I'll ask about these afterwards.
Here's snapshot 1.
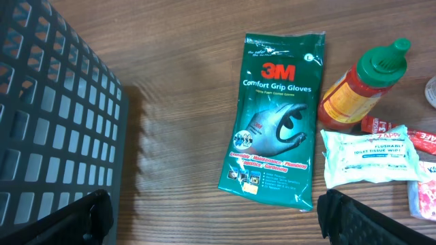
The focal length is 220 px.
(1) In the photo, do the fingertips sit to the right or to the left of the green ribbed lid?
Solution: left
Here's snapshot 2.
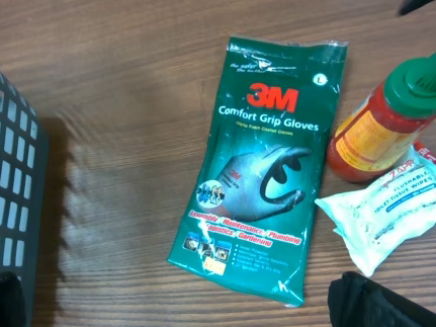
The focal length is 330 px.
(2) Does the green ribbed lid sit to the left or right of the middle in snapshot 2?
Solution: right
